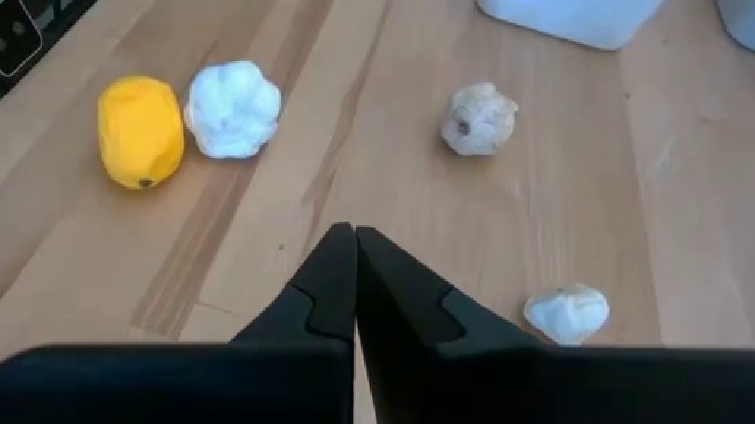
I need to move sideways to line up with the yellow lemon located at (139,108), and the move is 10.6 cm left.
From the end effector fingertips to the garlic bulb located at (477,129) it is 19.6 cm.
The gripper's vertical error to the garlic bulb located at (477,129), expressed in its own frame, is 2.4 cm down.
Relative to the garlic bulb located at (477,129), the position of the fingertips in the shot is lower.
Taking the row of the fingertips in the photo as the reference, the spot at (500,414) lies below it.
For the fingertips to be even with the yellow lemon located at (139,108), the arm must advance 15.7 cm.
